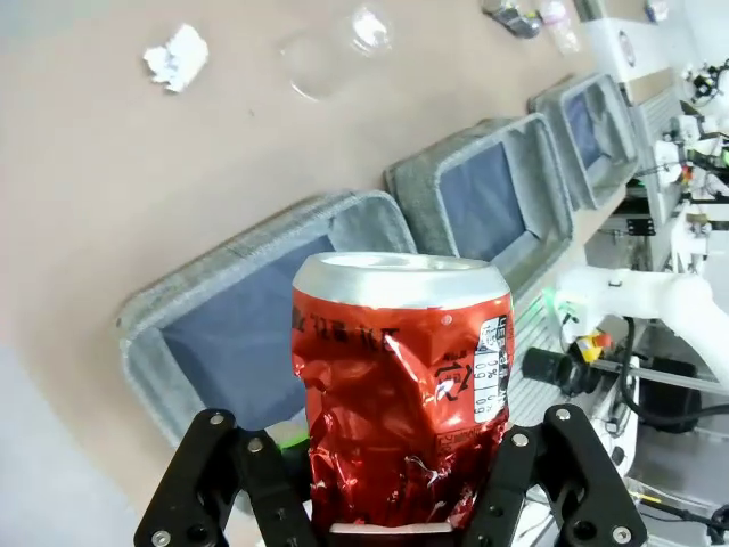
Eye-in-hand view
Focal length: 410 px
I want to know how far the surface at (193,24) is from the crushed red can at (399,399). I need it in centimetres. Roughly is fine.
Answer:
Roughly 42 cm in a straight line.
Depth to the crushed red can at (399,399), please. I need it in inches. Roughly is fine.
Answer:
The depth is 4 in.
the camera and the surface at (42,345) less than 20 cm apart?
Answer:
No.
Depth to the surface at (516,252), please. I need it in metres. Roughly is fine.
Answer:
About 0.63 m from the camera.
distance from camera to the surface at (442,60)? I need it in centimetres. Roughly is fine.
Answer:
Roughly 53 cm from the viewpoint.
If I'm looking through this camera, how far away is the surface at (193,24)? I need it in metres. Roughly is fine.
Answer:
0.34 m or so.
